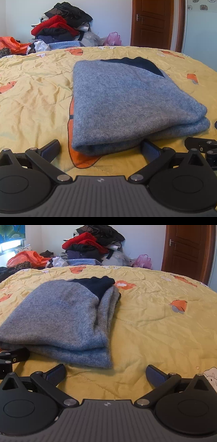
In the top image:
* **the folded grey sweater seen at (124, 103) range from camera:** 17.0cm
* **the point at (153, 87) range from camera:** 20.9cm
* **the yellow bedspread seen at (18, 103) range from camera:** 19.5cm
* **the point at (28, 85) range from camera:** 25.0cm
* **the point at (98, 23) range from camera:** 190.9cm
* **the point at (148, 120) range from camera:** 14.3cm
